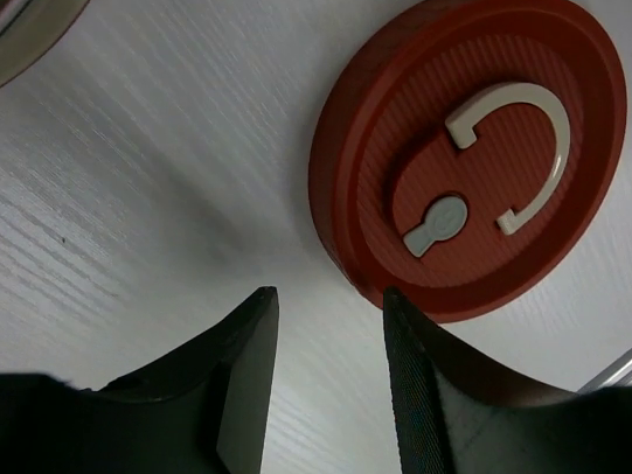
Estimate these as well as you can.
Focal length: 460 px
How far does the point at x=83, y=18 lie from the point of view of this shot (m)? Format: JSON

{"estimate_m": 0.109}

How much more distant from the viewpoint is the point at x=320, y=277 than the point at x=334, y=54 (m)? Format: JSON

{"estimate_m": 0.035}

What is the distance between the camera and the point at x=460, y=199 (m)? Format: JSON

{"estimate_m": 0.153}

